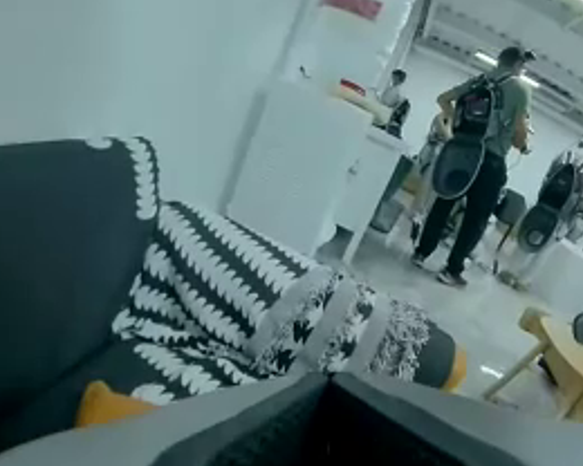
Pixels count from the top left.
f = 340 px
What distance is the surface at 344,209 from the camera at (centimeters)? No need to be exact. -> 198 cm
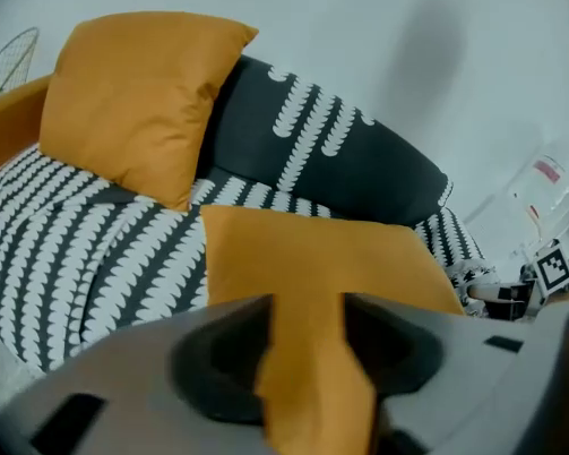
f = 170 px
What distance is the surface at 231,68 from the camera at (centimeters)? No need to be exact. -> 24 cm
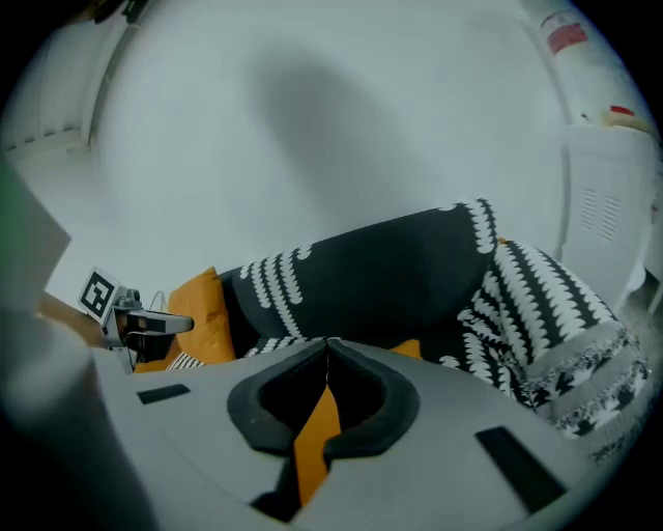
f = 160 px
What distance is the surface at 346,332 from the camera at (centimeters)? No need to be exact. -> 46 cm
